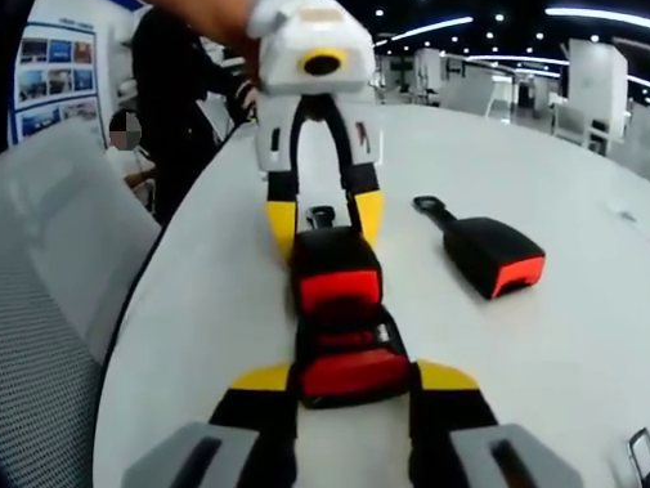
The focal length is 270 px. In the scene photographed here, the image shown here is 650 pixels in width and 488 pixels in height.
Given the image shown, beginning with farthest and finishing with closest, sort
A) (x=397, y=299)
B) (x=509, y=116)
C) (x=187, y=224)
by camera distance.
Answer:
1. (x=509, y=116)
2. (x=187, y=224)
3. (x=397, y=299)

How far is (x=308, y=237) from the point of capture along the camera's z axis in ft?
0.611

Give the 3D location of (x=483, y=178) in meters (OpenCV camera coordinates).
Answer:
(0.227, -0.097, 0.337)

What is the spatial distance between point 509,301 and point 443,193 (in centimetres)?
18.1

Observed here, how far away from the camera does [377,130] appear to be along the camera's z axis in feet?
0.614

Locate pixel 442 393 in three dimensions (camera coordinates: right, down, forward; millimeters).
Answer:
(39, 51, 76)

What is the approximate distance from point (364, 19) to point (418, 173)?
6.208 m

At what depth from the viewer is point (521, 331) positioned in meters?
0.125

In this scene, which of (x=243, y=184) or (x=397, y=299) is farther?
(x=243, y=184)

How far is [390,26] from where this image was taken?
4.413 metres

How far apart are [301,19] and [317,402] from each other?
0.645 ft

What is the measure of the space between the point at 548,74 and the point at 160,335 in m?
6.726

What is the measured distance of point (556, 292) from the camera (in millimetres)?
142

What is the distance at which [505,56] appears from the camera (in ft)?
12.653

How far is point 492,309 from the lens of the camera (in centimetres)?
14.4

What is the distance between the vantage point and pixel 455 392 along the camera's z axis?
0.247ft

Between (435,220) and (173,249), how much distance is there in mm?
263

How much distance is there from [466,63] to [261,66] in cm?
638.9

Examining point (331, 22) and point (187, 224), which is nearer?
point (331, 22)

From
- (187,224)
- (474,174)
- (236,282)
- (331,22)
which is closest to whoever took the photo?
(331,22)

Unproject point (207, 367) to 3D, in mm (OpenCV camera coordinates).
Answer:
(-68, 69, 133)

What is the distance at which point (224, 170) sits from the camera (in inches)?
18.89

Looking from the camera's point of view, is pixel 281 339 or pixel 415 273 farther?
pixel 415 273
